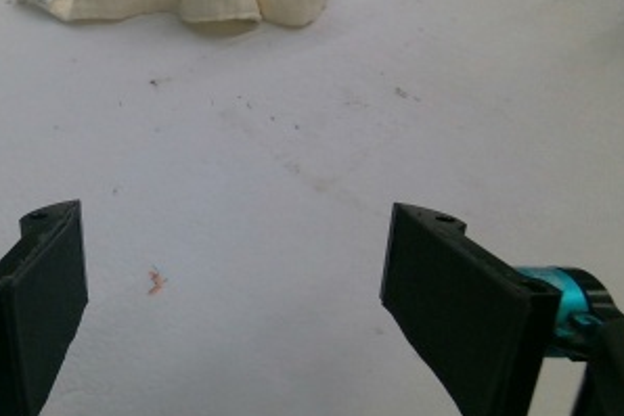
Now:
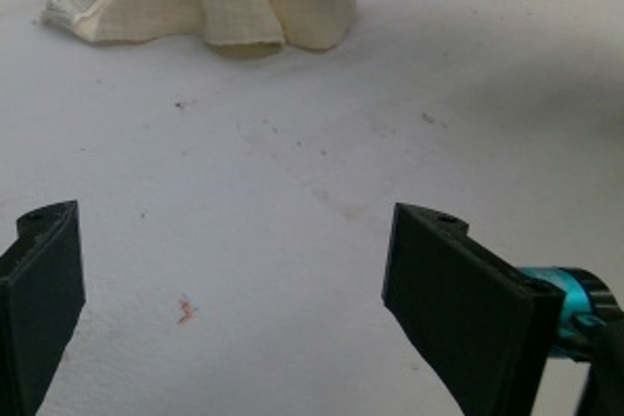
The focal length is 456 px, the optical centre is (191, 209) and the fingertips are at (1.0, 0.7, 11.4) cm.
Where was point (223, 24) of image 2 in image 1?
[198, 0]
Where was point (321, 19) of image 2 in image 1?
out of view
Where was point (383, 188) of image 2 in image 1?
[355, 161]
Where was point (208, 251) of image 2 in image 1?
[179, 224]
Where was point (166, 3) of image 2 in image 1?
out of view
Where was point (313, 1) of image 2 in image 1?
out of view
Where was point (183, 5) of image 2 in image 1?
out of view
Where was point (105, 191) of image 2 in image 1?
[78, 168]
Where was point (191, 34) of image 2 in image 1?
[167, 12]
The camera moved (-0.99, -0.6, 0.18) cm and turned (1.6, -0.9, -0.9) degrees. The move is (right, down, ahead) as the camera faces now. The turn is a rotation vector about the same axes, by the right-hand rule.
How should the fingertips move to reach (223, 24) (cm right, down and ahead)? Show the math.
Same point in image 1: (198, 0)
Lens distortion: small
With the camera's turn undone = (198, 0) rotated by (-1.6, 0.9, 0.9) degrees = (208, 15)
Parallax in x = 208 − 223 = -15 px
Pixels from centre = 208 − 191 = 17 px
Depth = (focal length × move right − pixels from centre × move ahead) / parallax = (456 × (-0.99) − 17 × 0.18) / (-15) = (-451.44 − 3.06) / (-15) = -454.5 / (-15) = 30.3 cm
Right of the camera = (x − centre x) × depth / focal length = (223 − 191) × 30.3 / 456 = 2.1 cm
Down from the camera = (y − centre y) × depth / focal length = (24 − 209) × 30.3 / 456 = -12.3 cm
From the fingertips = (right, down, depth) − fingertips = (2.1, -12.3, 30.3) − (1.0, 0.7, 11.4) = (1.1, -13.0, 18.9) cm
If I closed now, would that point be between the fingertips? no
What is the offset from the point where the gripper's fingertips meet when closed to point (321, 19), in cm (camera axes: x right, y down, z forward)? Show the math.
Same point in image 1: out of view, so can't triangulate
Depth ≈ 30.5 cm
Right of the camera = (x − centre x) × depth / focal length = (321 − 191) × 30.5 / 456 = 8.7 cm
Down from the camera = (y − centre y) × depth / focal length = (19 − 209) × 30.5 / 456 = -12.7 cm
From the fingertips = (right, down, depth) − fingertips = (8.7, -12.7, 30.5) − (1.0, 0.7, 11.4) = (7.7, -13.4, 19.1) cm
If I closed now, would that point be between the fingertips? no
